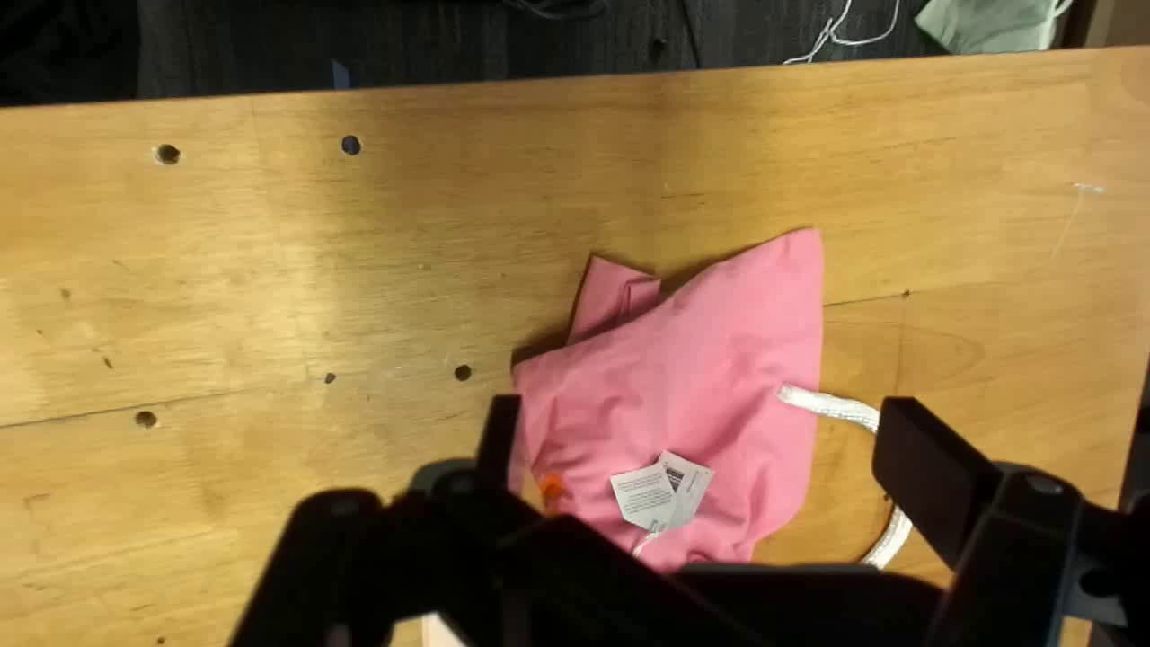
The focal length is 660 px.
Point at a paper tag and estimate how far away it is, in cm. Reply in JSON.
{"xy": [644, 495], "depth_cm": 37.0}
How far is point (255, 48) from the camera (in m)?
1.02
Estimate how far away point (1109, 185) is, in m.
0.45
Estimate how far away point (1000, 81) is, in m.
0.40
